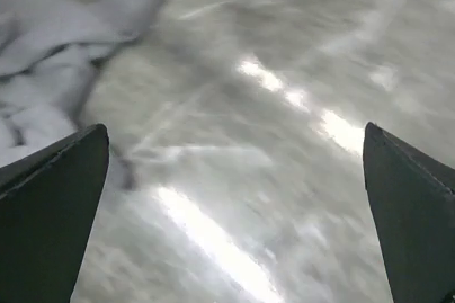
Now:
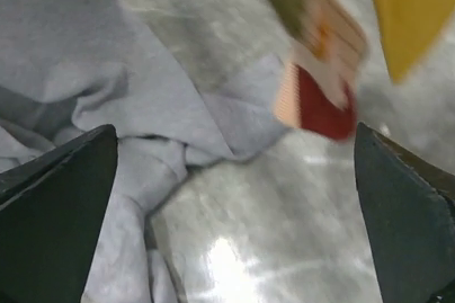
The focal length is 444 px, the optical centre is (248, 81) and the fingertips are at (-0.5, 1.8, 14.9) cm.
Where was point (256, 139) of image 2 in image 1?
[137, 17]
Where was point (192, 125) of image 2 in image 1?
[81, 27]
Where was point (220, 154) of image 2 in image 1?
[114, 40]
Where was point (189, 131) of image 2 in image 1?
[81, 31]
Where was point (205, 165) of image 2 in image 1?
[107, 55]
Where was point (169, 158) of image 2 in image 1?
[73, 59]
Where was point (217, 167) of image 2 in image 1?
[118, 53]
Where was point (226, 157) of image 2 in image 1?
[120, 40]
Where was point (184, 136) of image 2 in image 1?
[78, 37]
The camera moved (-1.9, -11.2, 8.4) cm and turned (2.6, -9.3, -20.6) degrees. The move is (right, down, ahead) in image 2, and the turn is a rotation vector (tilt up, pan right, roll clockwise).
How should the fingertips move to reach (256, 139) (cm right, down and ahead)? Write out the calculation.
In image 1: (137, 17)
Lens distortion: small
With the camera's turn undone = (137, 17) rotated by (-2.6, 9.3, 20.6) degrees = (235, 17)
Disparity in y = 17 − 139 = -122 px
Pixels from centre = 17 − 81 = -64 px
Depth = (focal length × move down − pixels from centre × move ahead) / disparity = (444 × (-11.2) − (-64) × 8.4) / (-122) = (-4972.8 − (-537.6)) / (-122) = -4435.2 / (-122) = 36.4 cm
Right of the camera = (x − centre x) × depth / focal length = (256 − 248) × 36.4 / 444 = 0.7 cm
Down from the camera = (y − centre y) × depth / focal length = (139 − 81) × 36.4 / 444 = 4.8 cm
From the fingertips = (right, down, depth) − fingertips = (0.7, 4.8, 36.4) − (-0.5, 1.8, 14.9) = (1.2, 3.0, 21.5) cm
Between the fingers? no
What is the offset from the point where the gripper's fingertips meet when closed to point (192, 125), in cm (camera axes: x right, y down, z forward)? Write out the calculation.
In image 1: (81, 27)
Lens distortion: small
With the camera's turn undone = (81, 27) rotated by (-2.6, 9.3, 20.6) degrees = (183, 9)
Disparity in y = 9 − 125 = -116 px
Pixels from centre = 9 − 81 = -72 px
Depth = (focal length × move down − pixels from centre × move ahead) / disparity = (444 × (-11.2) − (-72) × 8.4) / (-116) = (-4972.8 − (-604.8)) / (-116) = -4368 / (-116) = 37.7 cm
Right of the camera = (x − centre x) × depth / focal length = (192 − 248) × 37.7 / 444 = -4.8 cm
Down from the camera = (y − centre y) × depth / focal length = (125 − 81) × 37.7 / 444 = 3.7 cm
From the fingertips = (right, down, depth) − fingertips = (-4.8, 3.7, 37.7) − (-0.5, 1.8, 14.9) = (-4.3, 1.9, 22.8) cm
Between the fingers? no
